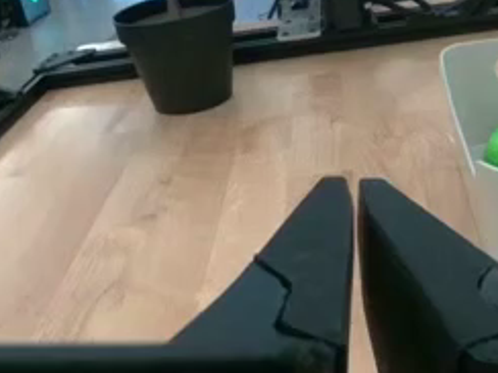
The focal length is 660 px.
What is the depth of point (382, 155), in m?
0.507
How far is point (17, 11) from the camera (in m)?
4.560
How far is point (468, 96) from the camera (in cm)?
47.0
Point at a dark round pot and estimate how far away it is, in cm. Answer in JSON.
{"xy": [180, 47], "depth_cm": 61.3}
